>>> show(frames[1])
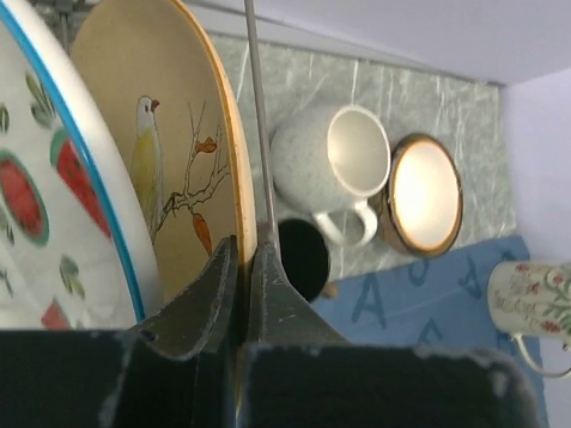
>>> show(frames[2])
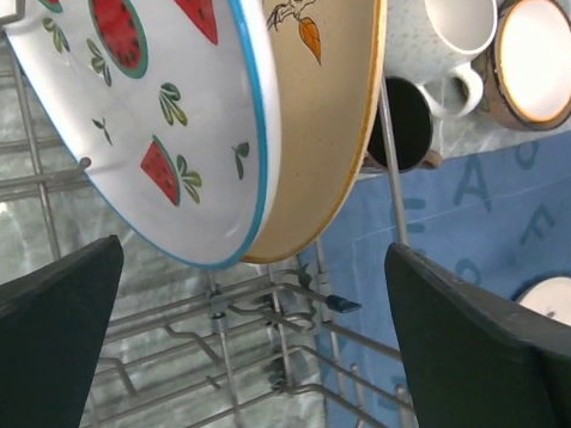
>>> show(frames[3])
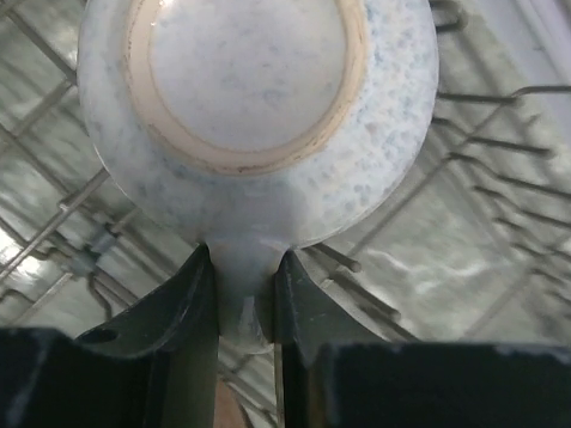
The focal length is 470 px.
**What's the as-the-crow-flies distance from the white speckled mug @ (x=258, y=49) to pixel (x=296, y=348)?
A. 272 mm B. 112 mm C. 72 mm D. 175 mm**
C.

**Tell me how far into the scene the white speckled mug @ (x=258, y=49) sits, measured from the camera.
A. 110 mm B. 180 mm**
A.

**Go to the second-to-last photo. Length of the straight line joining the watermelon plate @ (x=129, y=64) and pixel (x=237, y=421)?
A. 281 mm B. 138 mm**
A.

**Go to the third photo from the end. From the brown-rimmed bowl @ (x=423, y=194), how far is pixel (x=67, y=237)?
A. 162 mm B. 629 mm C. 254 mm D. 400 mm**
D.

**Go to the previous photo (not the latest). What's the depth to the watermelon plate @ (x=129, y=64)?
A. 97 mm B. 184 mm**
B.

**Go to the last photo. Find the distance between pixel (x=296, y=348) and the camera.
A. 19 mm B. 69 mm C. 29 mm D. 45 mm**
B.

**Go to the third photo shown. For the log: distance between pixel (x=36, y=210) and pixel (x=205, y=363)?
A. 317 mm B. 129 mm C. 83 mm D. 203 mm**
D.

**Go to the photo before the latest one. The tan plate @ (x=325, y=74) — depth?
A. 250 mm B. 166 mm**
B.

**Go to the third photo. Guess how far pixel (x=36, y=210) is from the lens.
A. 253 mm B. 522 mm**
A.

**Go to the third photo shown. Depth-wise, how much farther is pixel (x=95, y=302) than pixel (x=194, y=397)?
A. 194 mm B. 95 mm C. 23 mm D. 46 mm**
A.

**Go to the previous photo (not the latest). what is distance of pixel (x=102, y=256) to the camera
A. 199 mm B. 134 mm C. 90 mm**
B.

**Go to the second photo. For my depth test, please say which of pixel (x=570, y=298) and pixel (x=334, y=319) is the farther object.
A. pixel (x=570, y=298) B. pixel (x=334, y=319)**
A.

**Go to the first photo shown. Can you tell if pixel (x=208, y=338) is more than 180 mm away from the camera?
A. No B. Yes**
A.

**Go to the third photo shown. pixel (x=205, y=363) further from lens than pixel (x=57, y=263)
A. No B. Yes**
A.

